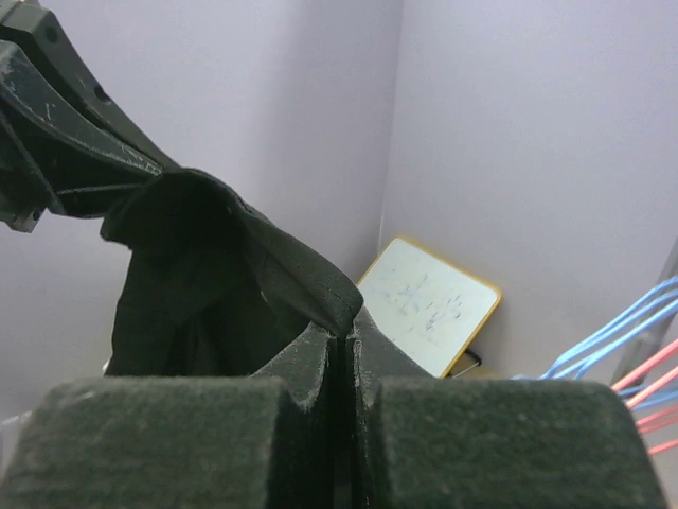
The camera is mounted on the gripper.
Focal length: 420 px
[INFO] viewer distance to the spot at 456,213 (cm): 79.7
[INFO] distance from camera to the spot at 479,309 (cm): 75.6
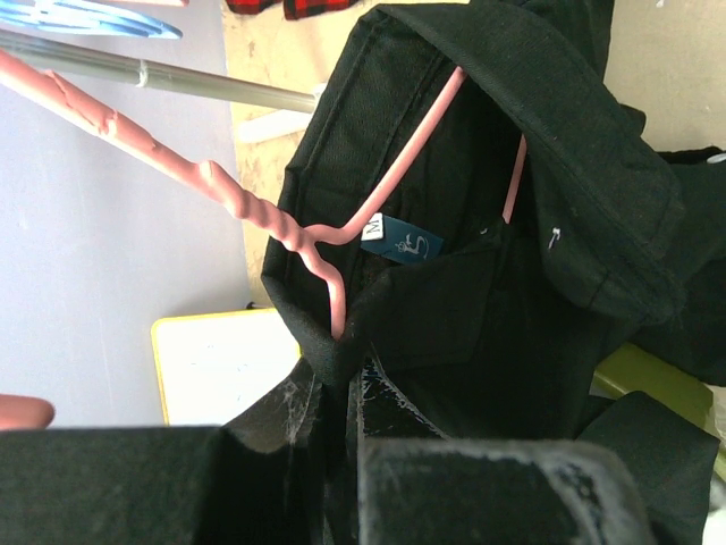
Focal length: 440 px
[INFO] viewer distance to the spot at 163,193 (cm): 65.7
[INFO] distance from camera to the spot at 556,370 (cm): 21.5
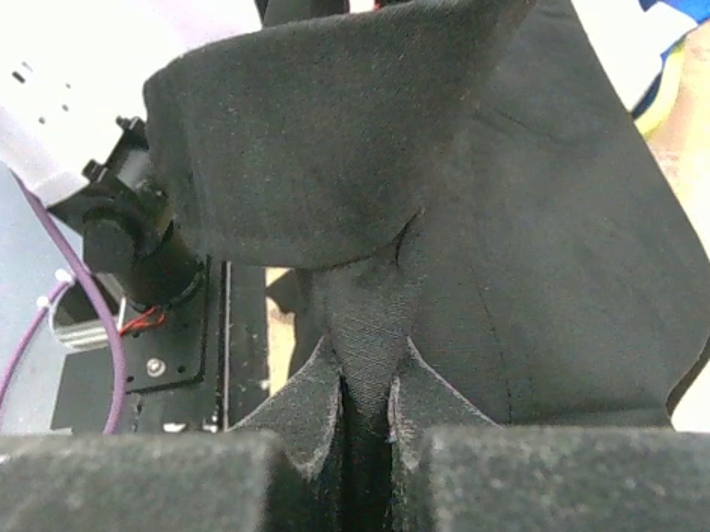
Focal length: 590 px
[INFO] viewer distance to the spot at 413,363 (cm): 10.6
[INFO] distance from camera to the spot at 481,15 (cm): 8.9
